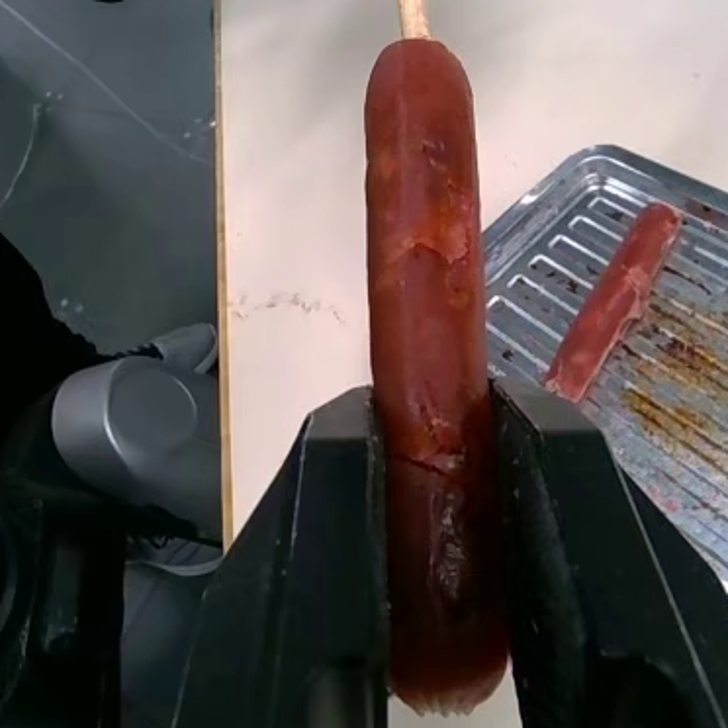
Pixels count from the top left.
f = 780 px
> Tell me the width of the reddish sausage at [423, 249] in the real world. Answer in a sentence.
The width across the reddish sausage at [423, 249] works out to 0.013 m.
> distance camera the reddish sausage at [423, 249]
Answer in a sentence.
The reddish sausage at [423, 249] appears at a camera distance of 0.093 m.
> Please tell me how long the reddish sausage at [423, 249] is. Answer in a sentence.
The real-world length of the reddish sausage at [423, 249] comes to approximately 0.085 m.
